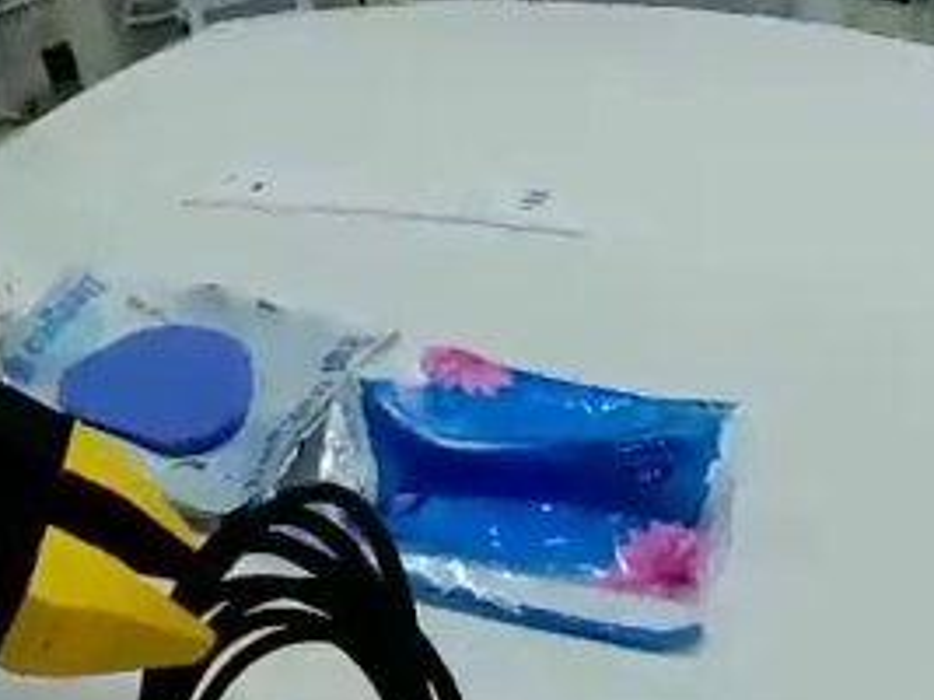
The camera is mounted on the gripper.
To swap the blue tissue pack and the blue round lid, which way should someone at the camera slide the blue round lid, left or right?
Answer:
right
If the blue round lid and the blue tissue pack were packed into a tray keeping their left-to-right order from the photo, which end would the blue tissue pack go in, right or left?
Answer:
right
A rangefinder aimed at the socket strip accidentally measured the blue tissue pack instead. Is the resulting reading for the socket strip too high or too low?
Answer:
too low
If two balls were rolled at equal speed straight from the camera, one to the blue tissue pack and one to the socket strip, which object would be hit first, the blue tissue pack or the socket strip?
Answer:
the blue tissue pack
If this image were a map with north pointing down, which of the blue round lid or the socket strip would lie further north?
Answer:
the blue round lid
